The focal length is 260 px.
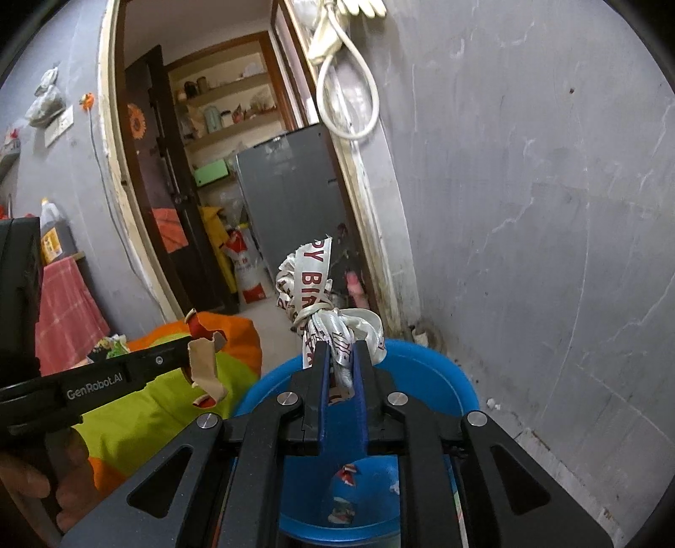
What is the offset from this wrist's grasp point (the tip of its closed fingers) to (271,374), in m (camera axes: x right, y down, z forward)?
(-0.087, 0.089, 0.198)

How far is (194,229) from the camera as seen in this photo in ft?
4.544

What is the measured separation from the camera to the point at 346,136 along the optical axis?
598mm

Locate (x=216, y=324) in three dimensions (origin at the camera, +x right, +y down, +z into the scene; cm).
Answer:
(-17.7, 6.5, 35.6)

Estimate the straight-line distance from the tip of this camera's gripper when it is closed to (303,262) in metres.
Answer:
0.054

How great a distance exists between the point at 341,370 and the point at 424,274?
77.0 centimetres

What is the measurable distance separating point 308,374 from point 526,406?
0.660 m

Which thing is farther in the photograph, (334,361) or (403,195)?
(403,195)

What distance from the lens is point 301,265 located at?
145 millimetres

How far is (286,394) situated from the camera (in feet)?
0.256

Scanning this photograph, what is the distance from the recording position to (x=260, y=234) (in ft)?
3.534

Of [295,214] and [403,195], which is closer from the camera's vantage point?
[403,195]

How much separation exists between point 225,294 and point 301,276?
1.580 metres

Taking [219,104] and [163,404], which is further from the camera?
[219,104]

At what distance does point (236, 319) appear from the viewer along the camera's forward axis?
0.388 meters

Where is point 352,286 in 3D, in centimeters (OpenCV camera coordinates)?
(7.0, 1.9, 106.3)

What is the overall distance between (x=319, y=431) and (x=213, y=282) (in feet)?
5.350

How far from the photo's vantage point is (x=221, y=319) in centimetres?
37.1

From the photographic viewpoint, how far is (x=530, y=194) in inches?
12.62

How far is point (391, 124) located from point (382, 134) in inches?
2.42

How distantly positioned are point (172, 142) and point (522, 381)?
1.981 meters

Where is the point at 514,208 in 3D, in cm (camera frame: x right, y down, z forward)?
(32.1, -13.0, 37.1)

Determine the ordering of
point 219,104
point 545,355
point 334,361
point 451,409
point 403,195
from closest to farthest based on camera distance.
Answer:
point 334,361
point 451,409
point 545,355
point 403,195
point 219,104

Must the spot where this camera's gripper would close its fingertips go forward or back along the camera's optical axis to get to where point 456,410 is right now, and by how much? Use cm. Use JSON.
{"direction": "forward", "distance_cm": 9.4}

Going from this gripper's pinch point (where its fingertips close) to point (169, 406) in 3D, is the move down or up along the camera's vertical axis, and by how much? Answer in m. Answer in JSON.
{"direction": "down", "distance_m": 0.084}

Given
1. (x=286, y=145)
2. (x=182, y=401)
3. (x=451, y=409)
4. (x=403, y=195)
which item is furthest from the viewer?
(x=286, y=145)

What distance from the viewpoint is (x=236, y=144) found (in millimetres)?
1720
